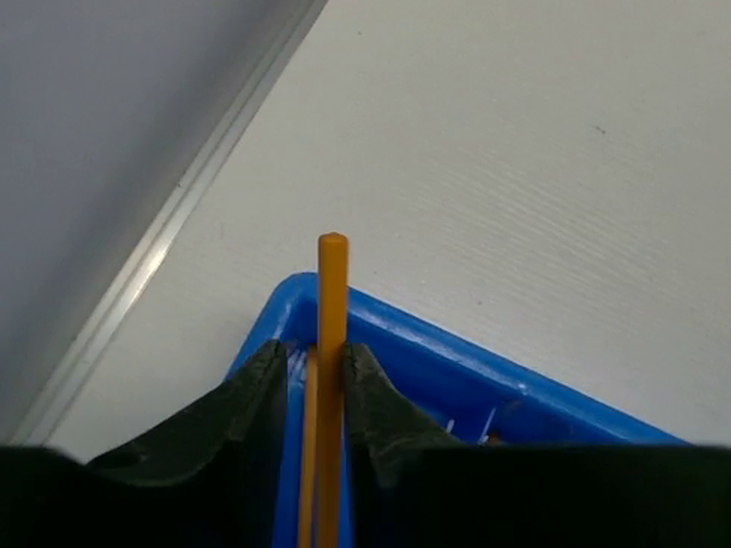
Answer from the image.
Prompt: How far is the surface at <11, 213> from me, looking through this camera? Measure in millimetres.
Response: ~230 mm

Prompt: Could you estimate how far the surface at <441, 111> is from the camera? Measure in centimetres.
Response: ~32.8 cm

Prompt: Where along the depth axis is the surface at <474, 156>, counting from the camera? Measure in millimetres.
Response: ~321 mm

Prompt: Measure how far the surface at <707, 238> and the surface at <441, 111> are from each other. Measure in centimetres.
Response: ~15.6 cm

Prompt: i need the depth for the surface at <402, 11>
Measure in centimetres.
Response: ~34.5 cm

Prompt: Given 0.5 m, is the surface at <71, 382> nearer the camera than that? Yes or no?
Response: yes

